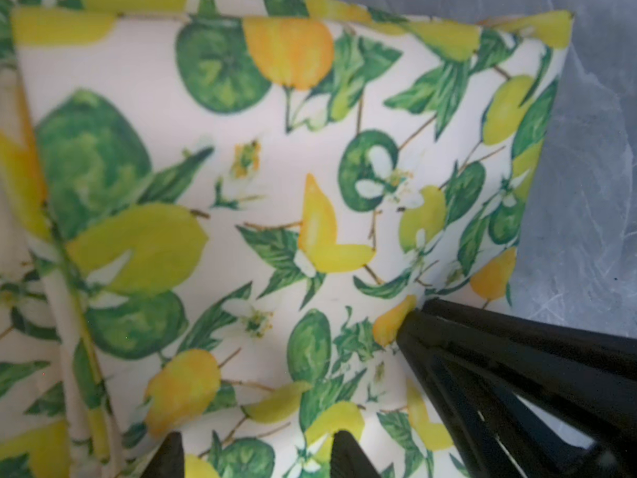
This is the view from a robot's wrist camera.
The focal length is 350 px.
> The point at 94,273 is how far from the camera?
6.8 centimetres
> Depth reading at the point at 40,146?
5.8 centimetres
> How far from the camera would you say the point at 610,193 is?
23.8 centimetres
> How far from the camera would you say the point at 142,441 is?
8.5 centimetres
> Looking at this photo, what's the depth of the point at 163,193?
7.0 centimetres
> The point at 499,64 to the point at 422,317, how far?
7.9 centimetres
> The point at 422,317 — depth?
13.6 centimetres
